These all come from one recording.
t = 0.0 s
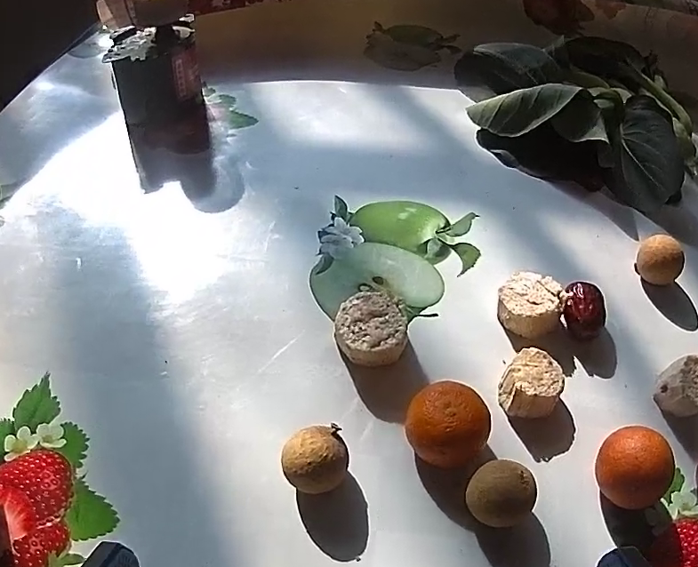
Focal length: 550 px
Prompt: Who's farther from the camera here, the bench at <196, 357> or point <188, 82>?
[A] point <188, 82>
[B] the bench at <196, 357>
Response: A

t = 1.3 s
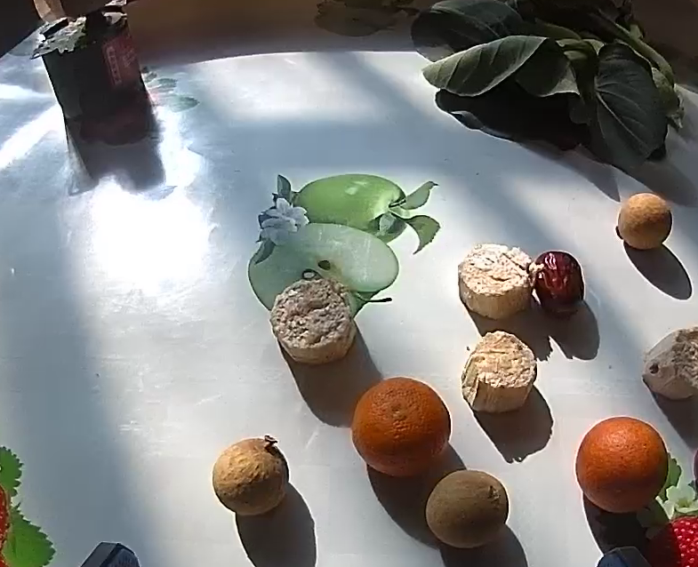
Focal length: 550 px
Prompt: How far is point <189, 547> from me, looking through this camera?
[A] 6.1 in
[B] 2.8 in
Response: A

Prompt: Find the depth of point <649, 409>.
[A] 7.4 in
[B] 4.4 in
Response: A

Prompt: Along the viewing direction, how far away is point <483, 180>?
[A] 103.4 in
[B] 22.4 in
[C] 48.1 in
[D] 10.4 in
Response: D

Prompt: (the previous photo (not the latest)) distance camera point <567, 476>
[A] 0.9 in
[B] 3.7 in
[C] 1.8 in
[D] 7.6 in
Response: D

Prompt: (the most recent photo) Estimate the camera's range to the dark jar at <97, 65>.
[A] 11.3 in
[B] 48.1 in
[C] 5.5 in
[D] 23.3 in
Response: A

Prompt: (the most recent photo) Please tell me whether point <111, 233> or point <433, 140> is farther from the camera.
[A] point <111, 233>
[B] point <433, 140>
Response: B

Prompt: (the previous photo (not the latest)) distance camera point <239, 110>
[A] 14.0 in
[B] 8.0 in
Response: A

